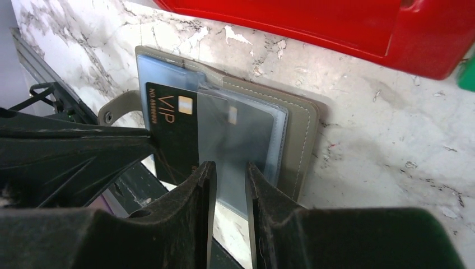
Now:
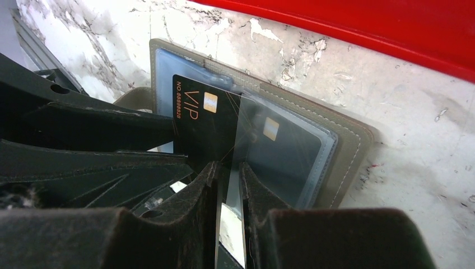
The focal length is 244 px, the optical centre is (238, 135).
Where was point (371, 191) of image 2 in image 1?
[333, 169]
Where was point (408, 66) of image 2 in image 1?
[348, 58]
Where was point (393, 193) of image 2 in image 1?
[350, 167]
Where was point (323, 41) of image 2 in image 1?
[283, 41]
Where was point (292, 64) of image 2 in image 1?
[261, 62]
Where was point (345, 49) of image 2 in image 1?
[301, 46]
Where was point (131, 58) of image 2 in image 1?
[125, 67]
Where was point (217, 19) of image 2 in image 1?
[197, 28]
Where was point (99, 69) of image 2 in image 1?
[96, 79]
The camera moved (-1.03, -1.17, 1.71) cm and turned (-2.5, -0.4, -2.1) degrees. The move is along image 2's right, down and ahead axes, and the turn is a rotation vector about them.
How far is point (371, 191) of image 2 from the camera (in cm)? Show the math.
Same point in image 1: (333, 169)
Lens distortion: small
With the camera's turn undone = (333, 169) rotated by (2.5, 0.4, 2.1) degrees = (333, 162)
Parallax in x = 333 − 371 = -38 px
Pixels from centre = 333 − 238 = 95 px
Depth = (focal length × move right − pixels from centre × move ahead) / parallax = (244 × (-1.03) − 95 × 1.71) / (-38) = (-251.32 − 162.45) / (-38) = -413.77 / (-38) = 10.9 cm
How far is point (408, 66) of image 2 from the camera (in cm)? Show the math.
Same point in image 1: (348, 58)
Lens distortion: small
With the camera's turn undone = (348, 58) rotated by (2.5, 0.4, 2.1) degrees = (355, 50)
Parallax in x = 355 − 408 = -53 px
Pixels from centre = 355 − 238 = 117 px
Depth = (focal length × move right − pixels from centre × move ahead) / parallax = (244 × (-1.03) − 117 × 1.71) / (-53) = (-251.32 − 200.07) / (-53) = -451.39 / (-53) = 8.5 cm
